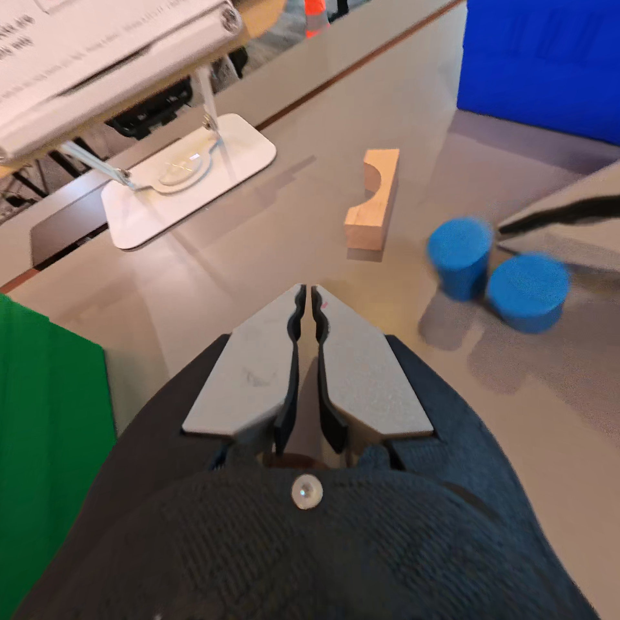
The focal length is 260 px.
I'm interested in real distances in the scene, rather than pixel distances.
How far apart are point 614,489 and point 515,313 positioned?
9.6cm

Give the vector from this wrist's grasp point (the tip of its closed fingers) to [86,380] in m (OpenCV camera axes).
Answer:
(-0.171, 0.068, 0.046)

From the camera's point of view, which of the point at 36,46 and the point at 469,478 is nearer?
the point at 469,478

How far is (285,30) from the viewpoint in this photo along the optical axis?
2597 mm

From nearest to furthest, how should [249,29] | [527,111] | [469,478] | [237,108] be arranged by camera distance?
[469,478] → [249,29] → [527,111] → [237,108]

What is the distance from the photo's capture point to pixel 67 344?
0.203 metres

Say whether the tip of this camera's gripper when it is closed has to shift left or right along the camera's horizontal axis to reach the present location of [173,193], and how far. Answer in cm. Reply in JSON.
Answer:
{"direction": "left", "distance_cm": 17.2}

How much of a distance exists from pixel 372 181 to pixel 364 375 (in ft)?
0.734

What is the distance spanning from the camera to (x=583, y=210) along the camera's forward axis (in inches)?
4.65

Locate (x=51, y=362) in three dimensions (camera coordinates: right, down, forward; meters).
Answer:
(-0.177, 0.036, 0.179)

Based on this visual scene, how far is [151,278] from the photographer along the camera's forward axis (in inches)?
10.73

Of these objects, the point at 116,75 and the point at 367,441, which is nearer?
the point at 367,441

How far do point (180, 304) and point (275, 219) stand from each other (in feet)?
0.412

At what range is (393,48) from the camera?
373mm

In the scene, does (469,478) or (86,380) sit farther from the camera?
(86,380)

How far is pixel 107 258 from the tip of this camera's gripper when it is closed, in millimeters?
286

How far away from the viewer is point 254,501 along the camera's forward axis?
0.159 feet

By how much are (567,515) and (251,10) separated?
1.274 ft

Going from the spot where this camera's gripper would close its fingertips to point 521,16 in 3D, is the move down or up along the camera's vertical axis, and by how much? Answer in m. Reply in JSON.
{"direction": "up", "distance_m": 0.208}

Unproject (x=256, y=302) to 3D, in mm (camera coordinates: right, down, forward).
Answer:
(-47, -7, 228)

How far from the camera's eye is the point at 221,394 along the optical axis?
0.073 meters

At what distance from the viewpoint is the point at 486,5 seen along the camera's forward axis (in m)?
0.206

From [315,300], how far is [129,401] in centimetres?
19.1

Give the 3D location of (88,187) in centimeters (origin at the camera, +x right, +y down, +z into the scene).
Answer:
(-33.5, -18.6, 39.4)

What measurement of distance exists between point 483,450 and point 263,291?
19.7cm

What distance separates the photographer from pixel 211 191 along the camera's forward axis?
0.313 m

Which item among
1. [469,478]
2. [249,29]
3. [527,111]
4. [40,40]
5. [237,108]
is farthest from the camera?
[237,108]
